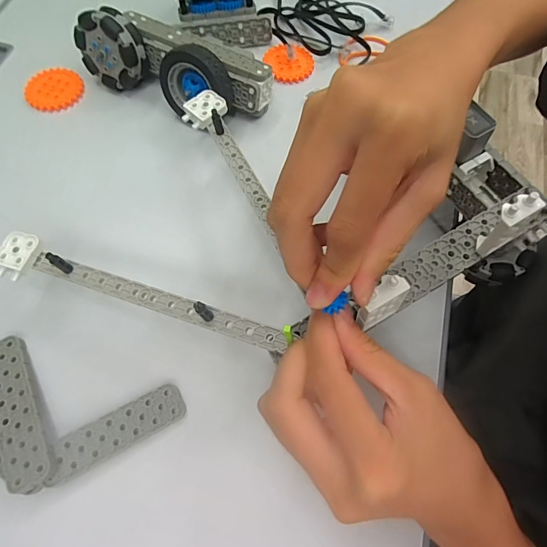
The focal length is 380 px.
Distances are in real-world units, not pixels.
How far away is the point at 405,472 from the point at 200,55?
31.2cm

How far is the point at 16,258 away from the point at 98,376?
0.092 metres

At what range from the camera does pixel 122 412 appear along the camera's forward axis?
0.834 feet

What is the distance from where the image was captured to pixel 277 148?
0.347m

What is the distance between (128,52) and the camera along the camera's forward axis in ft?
1.099

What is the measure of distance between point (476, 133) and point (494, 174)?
4.5 centimetres

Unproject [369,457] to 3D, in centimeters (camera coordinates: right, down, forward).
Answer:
(3.9, 7.3, 15.2)

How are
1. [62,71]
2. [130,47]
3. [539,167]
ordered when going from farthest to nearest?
1. [539,167]
2. [62,71]
3. [130,47]

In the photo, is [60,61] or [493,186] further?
[60,61]

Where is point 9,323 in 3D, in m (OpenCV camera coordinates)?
(-0.185, 0.035, 0.283)

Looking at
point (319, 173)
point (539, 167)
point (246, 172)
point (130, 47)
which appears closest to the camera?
point (319, 173)

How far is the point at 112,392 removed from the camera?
0.858 ft

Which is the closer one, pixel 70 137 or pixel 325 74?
pixel 70 137

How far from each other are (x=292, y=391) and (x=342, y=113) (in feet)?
0.385

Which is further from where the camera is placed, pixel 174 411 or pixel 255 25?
pixel 255 25

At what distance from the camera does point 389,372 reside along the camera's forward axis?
182 mm

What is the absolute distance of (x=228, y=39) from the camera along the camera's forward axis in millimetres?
385

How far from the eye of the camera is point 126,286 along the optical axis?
0.241 meters

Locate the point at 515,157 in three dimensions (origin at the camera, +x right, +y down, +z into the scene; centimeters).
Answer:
(71.2, -34.1, 108.4)

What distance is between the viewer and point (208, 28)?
1.230 feet

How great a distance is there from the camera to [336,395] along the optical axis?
0.165 m

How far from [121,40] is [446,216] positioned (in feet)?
1.017

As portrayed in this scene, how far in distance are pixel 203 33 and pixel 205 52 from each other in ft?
0.304
